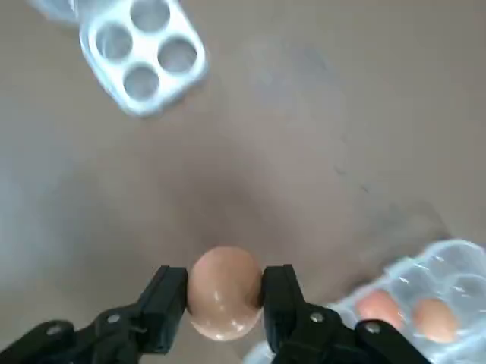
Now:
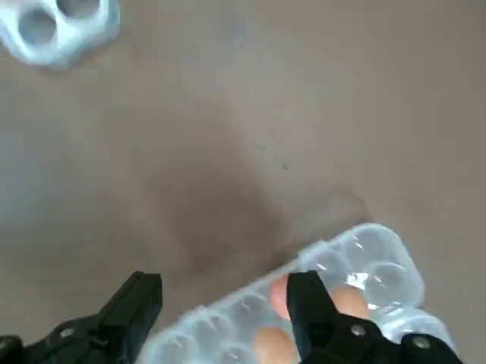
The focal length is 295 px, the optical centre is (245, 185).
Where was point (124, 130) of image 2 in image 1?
[213, 165]
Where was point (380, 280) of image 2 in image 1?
[462, 290]
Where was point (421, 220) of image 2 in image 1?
out of view
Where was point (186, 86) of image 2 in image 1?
[270, 121]
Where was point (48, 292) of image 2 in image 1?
hidden
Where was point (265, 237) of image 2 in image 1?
[347, 255]
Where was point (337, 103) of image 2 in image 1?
[413, 127]
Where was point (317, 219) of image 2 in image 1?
[396, 236]
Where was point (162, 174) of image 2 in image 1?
[250, 203]
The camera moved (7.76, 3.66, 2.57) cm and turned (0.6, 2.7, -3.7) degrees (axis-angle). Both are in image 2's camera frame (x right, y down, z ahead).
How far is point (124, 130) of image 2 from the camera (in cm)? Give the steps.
In image 1: (213, 165)
Lens distortion: small
With the camera's turn undone = (213, 165) rotated by (-0.6, -2.7, 3.7) degrees = (200, 166)
Parallax in x = 200 − 124 = 76 px
Pixels from centre = 200 − 245 = -45 px
Depth = (focal length × move right − pixels from centre × move ahead) / parallax = (295 × 7.76 − (-45) × 2.57) / 76 = (2289.2 − (-115.65)) / 76 = 2404.85 / 76 = 31.6 cm
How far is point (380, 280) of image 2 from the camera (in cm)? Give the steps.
In image 1: (462, 290)
Lens distortion: small
With the camera's turn undone = (462, 290) rotated by (-0.6, -2.7, 3.7) degrees = (435, 303)
Parallax in x = 435 − 380 = 55 px
Pixels from centre = 435 − 245 = 190 px
Depth = (focal length × move right − pixels from centre × move ahead) / parallax = (295 × 7.76 − 190 × 2.57) / 55 = (2289.2 − 488.3) / 55 = 1800.9 / 55 = 32.7 cm
